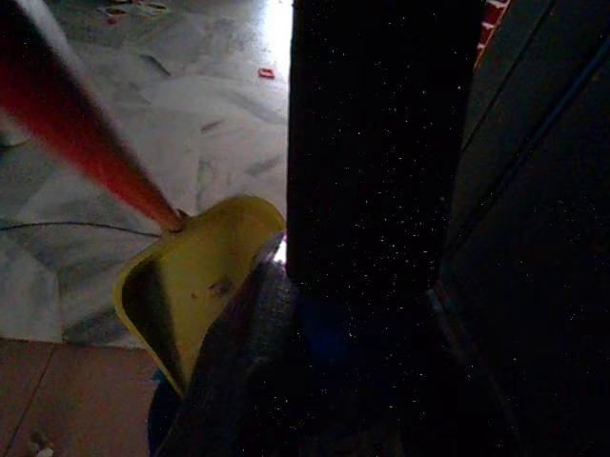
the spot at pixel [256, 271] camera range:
3 inches
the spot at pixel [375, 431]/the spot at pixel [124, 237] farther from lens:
the spot at pixel [124, 237]
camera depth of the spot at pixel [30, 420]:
27 inches
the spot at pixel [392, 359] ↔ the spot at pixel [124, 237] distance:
40 inches
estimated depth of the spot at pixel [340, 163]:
2 inches
